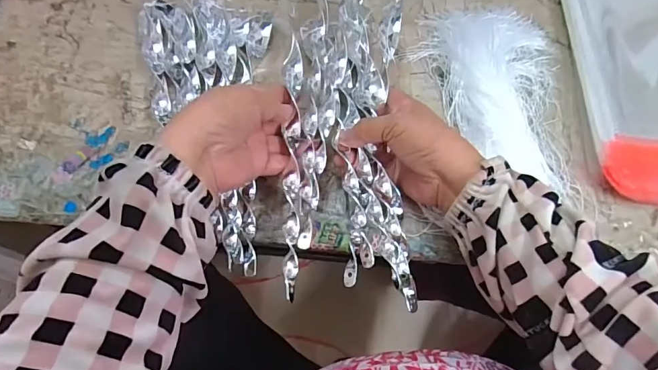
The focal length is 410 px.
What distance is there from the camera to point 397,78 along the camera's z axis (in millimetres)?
441

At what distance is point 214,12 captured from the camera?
0.462m

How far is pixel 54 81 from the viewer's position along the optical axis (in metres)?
0.460

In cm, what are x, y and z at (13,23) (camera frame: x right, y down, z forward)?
(-37.2, -19.1, 50.5)

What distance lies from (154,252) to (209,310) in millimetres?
300

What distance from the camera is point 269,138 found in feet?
1.194

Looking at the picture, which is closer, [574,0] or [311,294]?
[574,0]

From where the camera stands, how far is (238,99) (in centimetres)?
30.1

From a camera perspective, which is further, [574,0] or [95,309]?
[574,0]

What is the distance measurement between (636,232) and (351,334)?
2.474 feet

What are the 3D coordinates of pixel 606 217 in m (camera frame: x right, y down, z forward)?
(0.253, 0.030, 0.364)

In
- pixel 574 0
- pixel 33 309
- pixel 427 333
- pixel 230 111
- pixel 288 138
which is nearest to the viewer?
pixel 33 309

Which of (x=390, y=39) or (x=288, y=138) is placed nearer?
(x=288, y=138)

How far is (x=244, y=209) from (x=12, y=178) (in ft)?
0.756

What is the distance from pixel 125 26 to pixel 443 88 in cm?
37.2

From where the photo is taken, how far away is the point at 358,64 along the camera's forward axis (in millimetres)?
409

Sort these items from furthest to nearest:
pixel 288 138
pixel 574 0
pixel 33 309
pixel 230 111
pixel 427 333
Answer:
pixel 427 333 > pixel 574 0 > pixel 288 138 > pixel 230 111 > pixel 33 309

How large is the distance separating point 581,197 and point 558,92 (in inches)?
4.89

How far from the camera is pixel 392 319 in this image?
0.994 meters

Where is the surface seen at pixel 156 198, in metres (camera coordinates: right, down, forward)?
(-0.101, 0.008, 0.245)

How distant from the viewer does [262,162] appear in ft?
1.144

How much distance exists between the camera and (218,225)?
1.163 ft

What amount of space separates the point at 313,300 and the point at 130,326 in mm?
822
